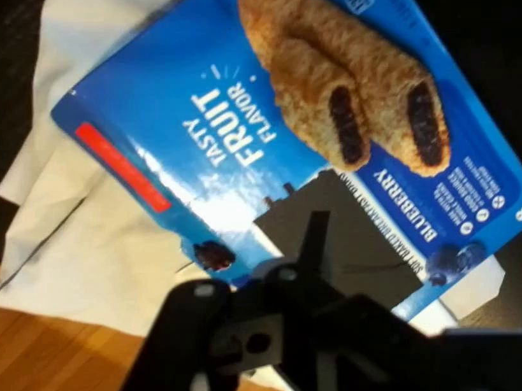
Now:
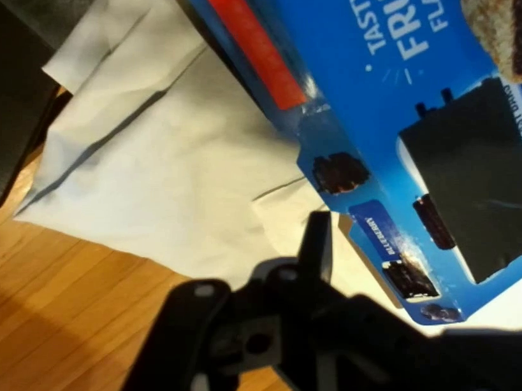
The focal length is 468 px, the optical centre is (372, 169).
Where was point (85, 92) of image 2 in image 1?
[27, 204]
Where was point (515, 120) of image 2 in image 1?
[357, 200]
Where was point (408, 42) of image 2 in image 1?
[244, 153]
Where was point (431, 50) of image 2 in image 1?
[266, 156]
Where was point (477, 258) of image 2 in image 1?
hidden
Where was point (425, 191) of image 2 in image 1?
hidden
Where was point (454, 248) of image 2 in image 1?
hidden
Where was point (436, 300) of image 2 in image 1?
hidden
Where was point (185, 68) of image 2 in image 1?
[96, 181]
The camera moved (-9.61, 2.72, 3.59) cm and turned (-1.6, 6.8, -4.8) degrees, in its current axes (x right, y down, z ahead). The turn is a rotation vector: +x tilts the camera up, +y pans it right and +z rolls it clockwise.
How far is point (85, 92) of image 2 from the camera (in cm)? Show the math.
Match in image 1: (27, 204)
Lens distortion: small
With the camera's turn undone = (27, 204) rotated by (1.6, -6.8, 4.8) degrees = (-68, 159)
Parallax in x = -68 − 85 = -153 px
Pixels from centre = -68 − 372 = -440 px
Depth = (focal length × move right − pixels from centre × move ahead) ÷ parallax = (468 × (-9.61) − (-440) × 3.59) ÷ (-153) = (-4497.48 − (-1579.6)) ÷ (-153) = -2917.88 ÷ (-153) = 19.1 cm
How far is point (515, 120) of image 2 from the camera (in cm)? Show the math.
Match in image 1: (357, 200)
Lens distortion: small
With the camera's turn undone = (357, 200) rotated by (1.6, -6.8, 4.8) degrees = (299, 183)
Parallax in x = 299 − 515 = -216 px
Pixels from centre = 299 − 372 = -73 px
Depth = (focal length × move right − pixels from centre × move ahead) ÷ parallax = (468 × (-9.61) − (-73) × 3.59) ÷ (-216) = (-4497.48 − (-262.07)) ÷ (-216) = -4235.41 ÷ (-216) = 19.6 cm
